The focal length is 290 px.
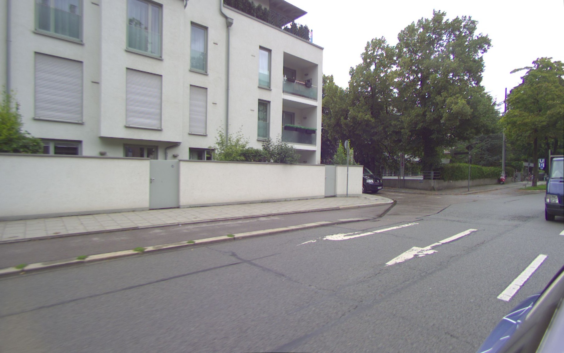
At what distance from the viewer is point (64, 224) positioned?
7030 millimetres

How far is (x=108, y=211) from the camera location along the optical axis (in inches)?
341

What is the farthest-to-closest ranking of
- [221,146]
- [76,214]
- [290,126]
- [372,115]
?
[372,115]
[290,126]
[221,146]
[76,214]

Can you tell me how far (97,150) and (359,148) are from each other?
2250 centimetres

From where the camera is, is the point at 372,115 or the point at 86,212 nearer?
the point at 86,212

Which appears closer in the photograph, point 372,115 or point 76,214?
point 76,214

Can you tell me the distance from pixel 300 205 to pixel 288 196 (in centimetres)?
161

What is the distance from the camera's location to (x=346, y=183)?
16.2 meters

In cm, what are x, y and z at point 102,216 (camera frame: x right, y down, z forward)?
(-484, 115, 800)

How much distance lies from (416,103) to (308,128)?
1076 cm

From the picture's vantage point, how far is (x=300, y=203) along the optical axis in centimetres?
1249

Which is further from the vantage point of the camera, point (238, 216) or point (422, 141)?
point (422, 141)

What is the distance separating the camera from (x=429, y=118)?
854 inches

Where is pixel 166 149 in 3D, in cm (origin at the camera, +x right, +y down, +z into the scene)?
(-499, -102, 1306)

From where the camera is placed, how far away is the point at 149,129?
1217 centimetres

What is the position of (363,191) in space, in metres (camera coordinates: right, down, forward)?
(6.03, 1.25, 20.52)

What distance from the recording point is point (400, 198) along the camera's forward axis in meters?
17.0

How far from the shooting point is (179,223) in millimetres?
7761

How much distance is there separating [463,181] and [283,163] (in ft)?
75.4

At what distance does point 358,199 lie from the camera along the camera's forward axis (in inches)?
578

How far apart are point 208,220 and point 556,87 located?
32353 mm

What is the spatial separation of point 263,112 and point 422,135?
590 inches

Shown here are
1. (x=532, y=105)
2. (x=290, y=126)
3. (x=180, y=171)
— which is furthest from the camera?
(x=532, y=105)
